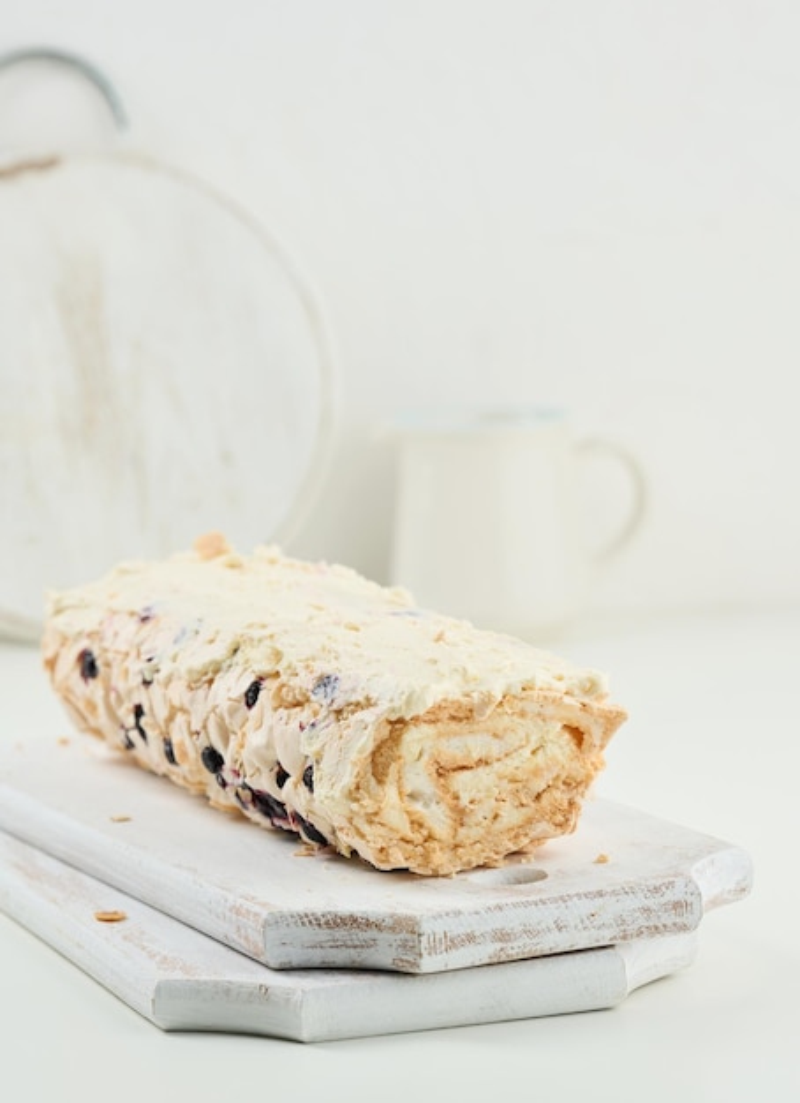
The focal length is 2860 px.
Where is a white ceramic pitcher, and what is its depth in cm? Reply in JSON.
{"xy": [503, 518], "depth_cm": 164.7}
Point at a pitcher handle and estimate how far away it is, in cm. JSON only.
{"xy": [635, 492], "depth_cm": 175.8}
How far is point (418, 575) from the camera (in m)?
1.652
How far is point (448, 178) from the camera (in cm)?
174.3
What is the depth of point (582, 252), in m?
1.782
